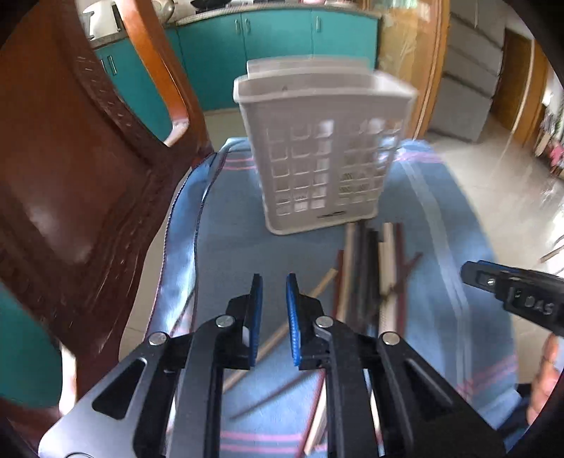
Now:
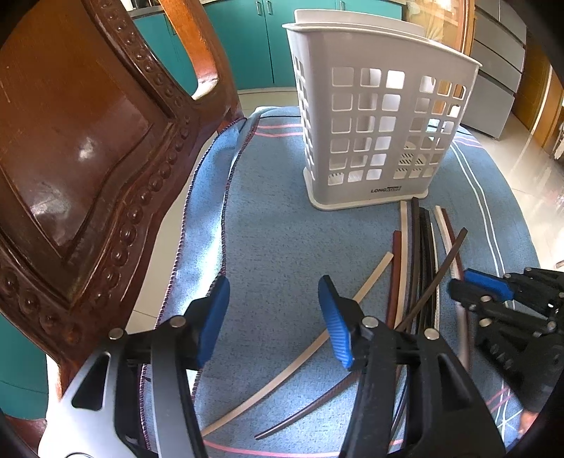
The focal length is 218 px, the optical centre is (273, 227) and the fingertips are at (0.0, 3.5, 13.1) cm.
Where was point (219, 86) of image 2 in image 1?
[190, 129]
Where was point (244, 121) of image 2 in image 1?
[214, 156]
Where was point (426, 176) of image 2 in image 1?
[371, 199]
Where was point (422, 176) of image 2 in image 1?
[367, 200]
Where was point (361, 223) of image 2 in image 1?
[310, 245]
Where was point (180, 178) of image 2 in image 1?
[160, 214]
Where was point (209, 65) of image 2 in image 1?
[181, 110]
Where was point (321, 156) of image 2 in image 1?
[268, 194]
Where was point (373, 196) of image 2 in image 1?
[321, 220]
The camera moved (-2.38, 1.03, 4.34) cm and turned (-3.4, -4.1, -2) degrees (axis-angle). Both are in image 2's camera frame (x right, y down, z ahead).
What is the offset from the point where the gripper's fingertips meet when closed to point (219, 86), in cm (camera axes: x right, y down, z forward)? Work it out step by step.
In image 1: (190, 129)
Lens distortion: too large to triangulate
Depth ≈ 19.4 cm
Right of the camera ≈ -5.8 cm
Down from the camera ≈ -15.3 cm
From the fingertips = (right, down, depth) - fingertips = (-5.8, -15.3, 19.4) - (0.0, 3.5, 13.1) = (-5.8, -18.8, 6.3) cm
Would the fingertips close on that exact spot? no
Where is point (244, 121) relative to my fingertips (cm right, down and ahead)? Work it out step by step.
In image 1: (214, 156)
Lens distortion: too large to triangulate
Depth ≈ 26.1 cm
Right of the camera ≈ -3.8 cm
Down from the camera ≈ -14.0 cm
From the fingertips = (right, down, depth) - fingertips = (-3.8, -14.0, 26.1) - (0.0, 3.5, 13.1) = (-3.8, -17.5, 13.0) cm
Would the fingertips close on that exact spot? no
